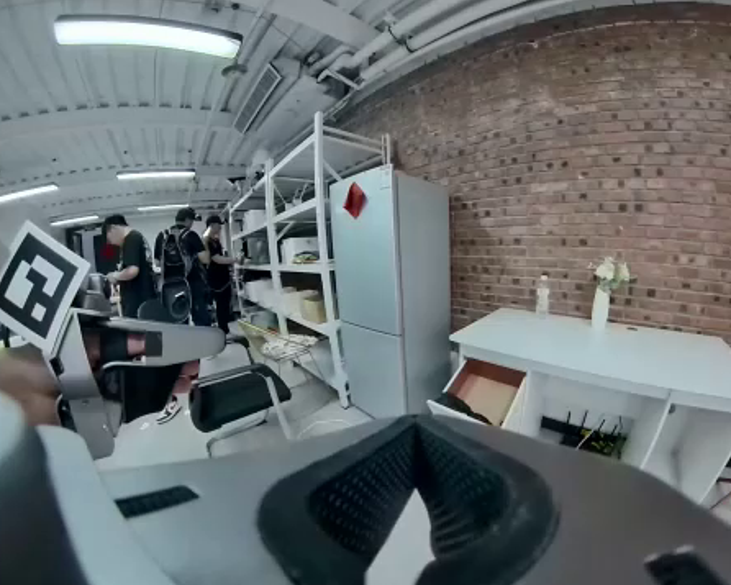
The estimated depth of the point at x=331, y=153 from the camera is 65 in.
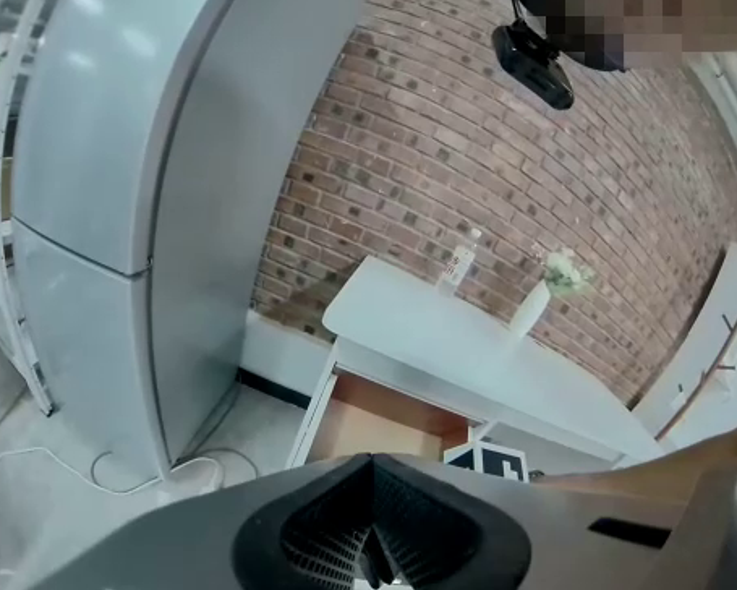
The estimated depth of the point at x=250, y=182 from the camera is 21 in.
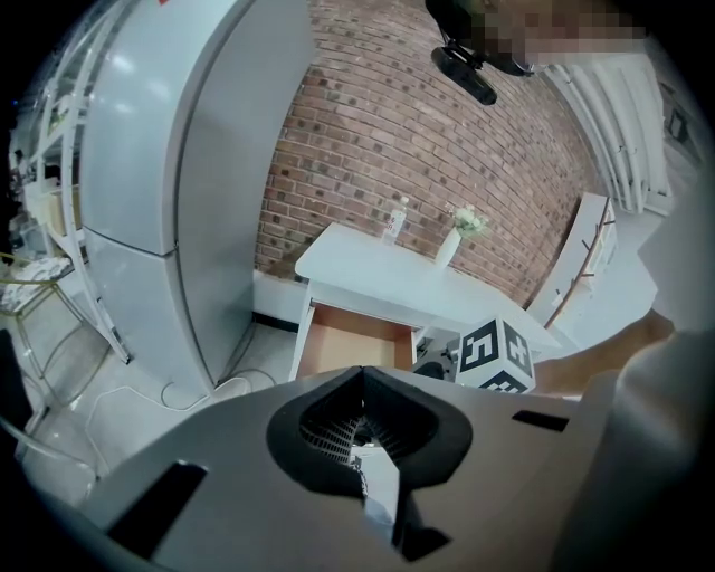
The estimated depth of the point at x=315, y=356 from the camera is 16 in.
